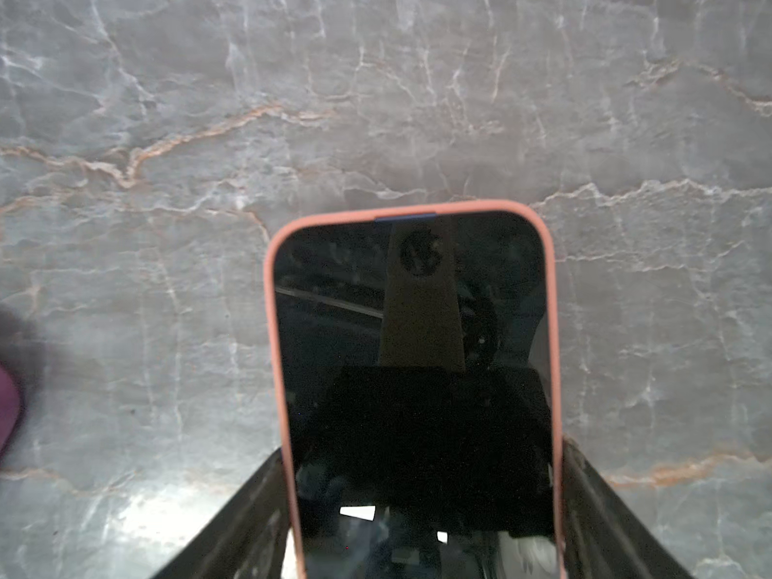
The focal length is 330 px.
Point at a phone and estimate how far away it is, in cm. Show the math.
Pixel: (413, 297)
Edge pixels: (277, 403), (559, 390)
Size in pixels = √((559 − 277)² + (403 − 390)²) = 282 px
Actual size ≈ 7.4 cm
Distance = focal length × actual size ÷ size in pixels = 330 × 7.4 ÷ 282 = 8.7 cm
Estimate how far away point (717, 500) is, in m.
0.105
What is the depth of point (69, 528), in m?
0.102
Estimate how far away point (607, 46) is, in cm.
9.9
